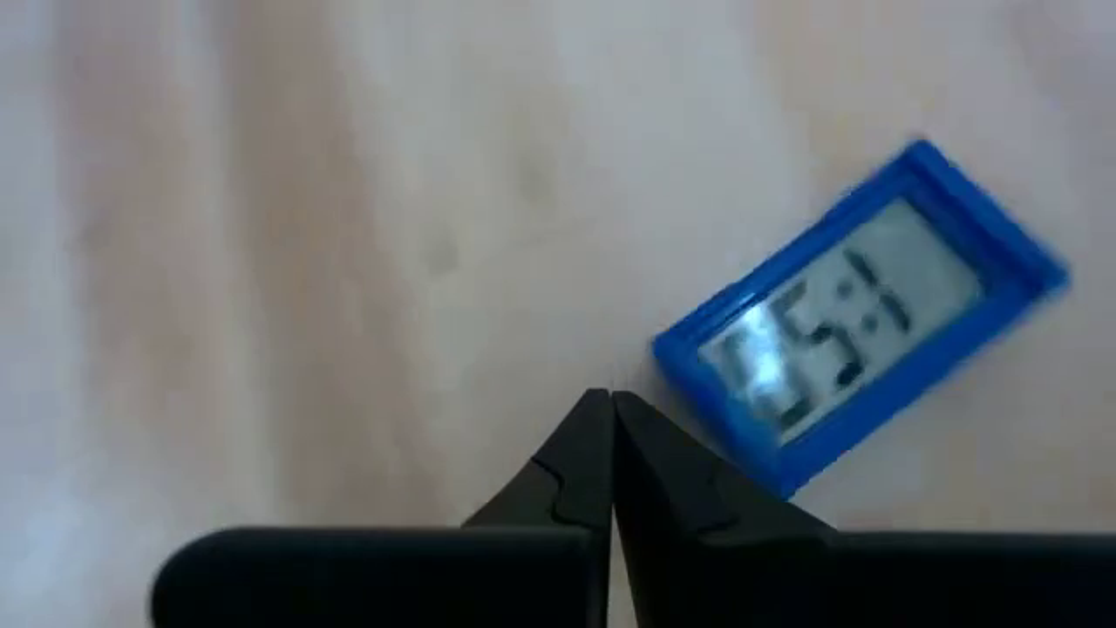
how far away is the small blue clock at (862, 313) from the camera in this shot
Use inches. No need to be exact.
About 4 in.

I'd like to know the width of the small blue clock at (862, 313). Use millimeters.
I'd estimate 35 mm.

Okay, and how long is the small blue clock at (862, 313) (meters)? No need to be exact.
That's around 0.07 m.

